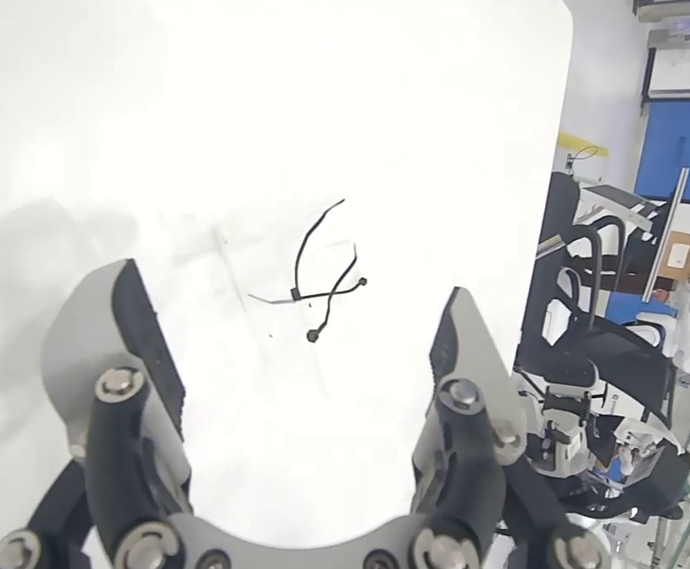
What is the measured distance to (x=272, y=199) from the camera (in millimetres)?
198

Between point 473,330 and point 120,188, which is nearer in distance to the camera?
point 473,330

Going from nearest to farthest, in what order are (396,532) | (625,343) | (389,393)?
(396,532), (389,393), (625,343)

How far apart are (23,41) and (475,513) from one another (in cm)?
16.8

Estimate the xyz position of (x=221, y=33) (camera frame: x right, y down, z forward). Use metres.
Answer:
(-0.050, -0.103, 0.157)

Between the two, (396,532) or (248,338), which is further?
(248,338)

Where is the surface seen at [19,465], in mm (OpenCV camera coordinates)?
(-118, 67, 129)

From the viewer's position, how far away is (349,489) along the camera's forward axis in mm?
329

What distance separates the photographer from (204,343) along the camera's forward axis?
185mm

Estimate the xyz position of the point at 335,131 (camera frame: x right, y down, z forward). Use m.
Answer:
(-0.005, -0.085, 0.223)

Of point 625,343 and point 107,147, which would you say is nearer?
point 107,147

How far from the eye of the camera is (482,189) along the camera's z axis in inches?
15.92

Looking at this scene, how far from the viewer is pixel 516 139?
0.446 m

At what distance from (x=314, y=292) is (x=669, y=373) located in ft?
4.594

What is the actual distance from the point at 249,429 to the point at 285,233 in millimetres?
113

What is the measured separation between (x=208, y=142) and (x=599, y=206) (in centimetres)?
248.2

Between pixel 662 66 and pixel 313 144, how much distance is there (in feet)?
19.290

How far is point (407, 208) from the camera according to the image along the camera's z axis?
30.1 centimetres

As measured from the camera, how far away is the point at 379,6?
8.96 inches

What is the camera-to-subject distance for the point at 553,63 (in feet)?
1.612

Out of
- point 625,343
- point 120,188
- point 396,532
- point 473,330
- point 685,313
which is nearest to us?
point 396,532

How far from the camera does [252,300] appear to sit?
0.203 m

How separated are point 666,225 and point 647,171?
3.683 meters
